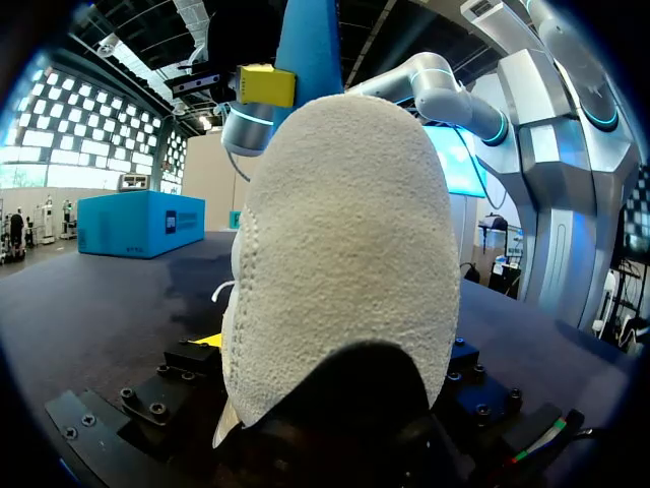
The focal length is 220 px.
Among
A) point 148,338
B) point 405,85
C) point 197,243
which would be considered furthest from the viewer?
point 197,243

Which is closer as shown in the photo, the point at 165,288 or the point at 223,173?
the point at 165,288

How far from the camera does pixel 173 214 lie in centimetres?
43.4

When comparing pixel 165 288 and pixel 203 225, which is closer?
pixel 165 288

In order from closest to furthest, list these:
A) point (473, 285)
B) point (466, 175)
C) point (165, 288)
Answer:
point (165, 288) → point (473, 285) → point (466, 175)

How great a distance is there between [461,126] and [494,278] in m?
2.27

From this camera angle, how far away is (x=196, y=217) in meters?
0.59

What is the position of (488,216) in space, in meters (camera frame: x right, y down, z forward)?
(2.242, -0.449, 2.268)

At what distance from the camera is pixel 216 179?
2275 mm

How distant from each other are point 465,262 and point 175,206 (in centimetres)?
297.1

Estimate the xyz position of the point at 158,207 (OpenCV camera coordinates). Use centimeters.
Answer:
(-35.8, -9.0, 36.2)

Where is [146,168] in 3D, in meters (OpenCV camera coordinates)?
(-5.155, -2.361, 4.355)

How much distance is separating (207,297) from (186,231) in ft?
1.34

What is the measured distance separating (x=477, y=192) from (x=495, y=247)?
3.787 feet

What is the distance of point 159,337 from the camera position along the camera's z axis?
12.4cm

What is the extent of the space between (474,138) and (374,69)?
5077mm

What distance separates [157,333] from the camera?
12.6 cm

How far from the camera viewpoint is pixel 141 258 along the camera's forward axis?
0.33 metres

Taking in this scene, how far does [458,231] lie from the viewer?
2.36m

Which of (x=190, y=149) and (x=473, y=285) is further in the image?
(x=190, y=149)

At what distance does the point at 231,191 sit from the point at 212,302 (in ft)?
7.92

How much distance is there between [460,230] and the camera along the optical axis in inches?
91.56

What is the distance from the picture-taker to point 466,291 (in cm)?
29.5
